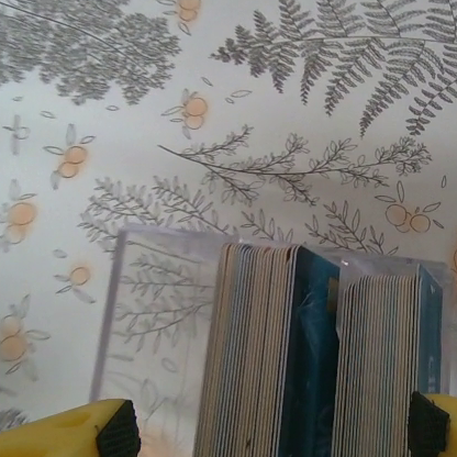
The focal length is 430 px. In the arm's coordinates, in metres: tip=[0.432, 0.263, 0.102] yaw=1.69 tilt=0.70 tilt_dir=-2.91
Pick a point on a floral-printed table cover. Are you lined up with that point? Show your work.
Floral-printed table cover: at (434, 124)
Going straight down, the gripper lands at: (277, 411)
Offset right in the picture: about 0.069 m
Offset up in the picture: about 0.114 m
Picture right, in the arm's axes = (cos(yaw), sin(yaw)) = (cos(1.69), sin(1.69)) = (-0.119, 0.993)
Picture up, in the arm's axes = (-sin(yaw), cos(yaw)) = (-0.993, -0.119)
Move = offset right * picture right + offset up * picture up = 0.069 * (-0.119, 0.993) + 0.114 * (-0.993, -0.119) = (-0.121, 0.055) m
New position = tip + move = (0.432, 0.263) + (-0.121, 0.055) = (0.311, 0.318) m
Distance to move = sqrt((-0.121)^2 + 0.055^2) = 0.133 m
Lined up (within 0.02 m)? 0.133 >= 0.02, so no
